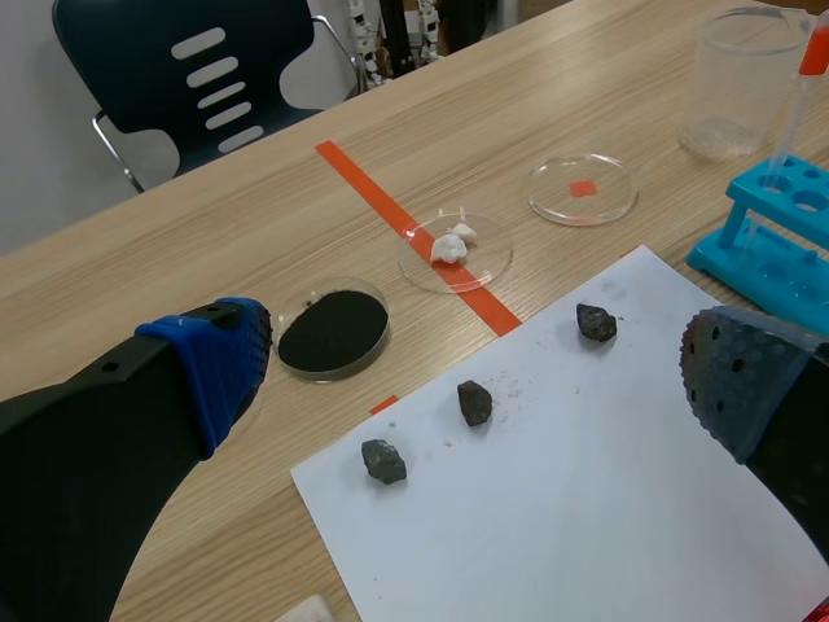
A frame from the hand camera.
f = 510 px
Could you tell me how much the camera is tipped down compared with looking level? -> 49°
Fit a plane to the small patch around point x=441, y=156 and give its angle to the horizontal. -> 0°
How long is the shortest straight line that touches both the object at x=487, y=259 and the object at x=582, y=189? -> 3.4 centimeters
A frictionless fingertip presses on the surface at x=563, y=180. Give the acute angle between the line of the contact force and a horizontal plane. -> 89°
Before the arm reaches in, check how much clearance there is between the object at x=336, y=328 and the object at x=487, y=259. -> 2.6 centimeters
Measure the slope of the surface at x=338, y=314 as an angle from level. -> 3°
